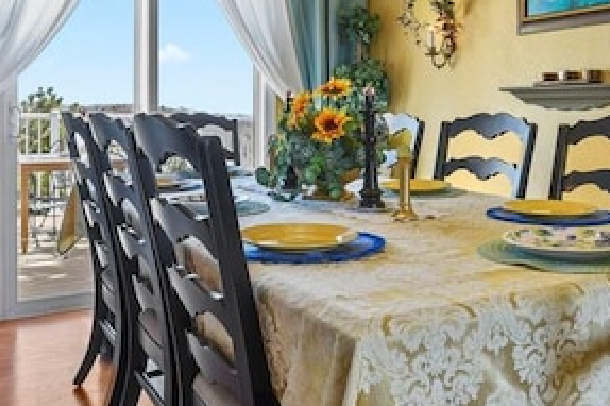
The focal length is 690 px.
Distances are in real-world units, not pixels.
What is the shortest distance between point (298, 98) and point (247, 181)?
723 millimetres

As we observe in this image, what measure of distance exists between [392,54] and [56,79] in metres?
1.99

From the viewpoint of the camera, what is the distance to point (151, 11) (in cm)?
394

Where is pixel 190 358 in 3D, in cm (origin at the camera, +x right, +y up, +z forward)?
(-25, -34, 166)

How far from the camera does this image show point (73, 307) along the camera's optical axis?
3.92 m

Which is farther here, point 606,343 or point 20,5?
point 20,5

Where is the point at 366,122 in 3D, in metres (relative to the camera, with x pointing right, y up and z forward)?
(0.18, 0.23, 1.92)

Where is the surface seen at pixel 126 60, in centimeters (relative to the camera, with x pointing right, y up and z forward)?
(-99, 81, 393)

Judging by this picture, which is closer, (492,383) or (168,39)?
(492,383)

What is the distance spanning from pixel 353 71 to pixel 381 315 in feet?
11.1

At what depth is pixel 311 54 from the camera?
4.33m

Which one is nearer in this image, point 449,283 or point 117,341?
point 449,283

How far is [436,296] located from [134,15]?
3287 mm

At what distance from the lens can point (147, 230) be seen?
157 cm

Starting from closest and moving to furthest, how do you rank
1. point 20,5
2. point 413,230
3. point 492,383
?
point 492,383, point 413,230, point 20,5

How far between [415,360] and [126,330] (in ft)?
4.73

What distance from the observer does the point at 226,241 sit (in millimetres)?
1195

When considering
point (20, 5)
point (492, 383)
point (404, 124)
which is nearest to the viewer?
point (492, 383)

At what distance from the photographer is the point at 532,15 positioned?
3.25 meters

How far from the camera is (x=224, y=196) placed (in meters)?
1.17

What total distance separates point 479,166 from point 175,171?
140 cm

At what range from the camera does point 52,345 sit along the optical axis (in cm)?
335

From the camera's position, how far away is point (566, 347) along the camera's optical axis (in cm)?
117
